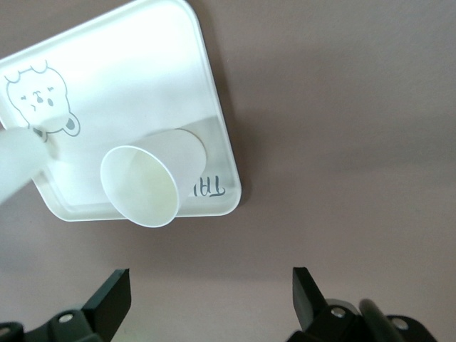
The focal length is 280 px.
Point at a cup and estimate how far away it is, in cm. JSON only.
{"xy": [143, 196], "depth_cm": 27.0}
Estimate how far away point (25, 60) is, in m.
0.33
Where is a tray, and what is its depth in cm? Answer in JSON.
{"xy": [124, 78], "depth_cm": 29.0}
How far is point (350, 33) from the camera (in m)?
0.21
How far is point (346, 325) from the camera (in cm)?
9.7
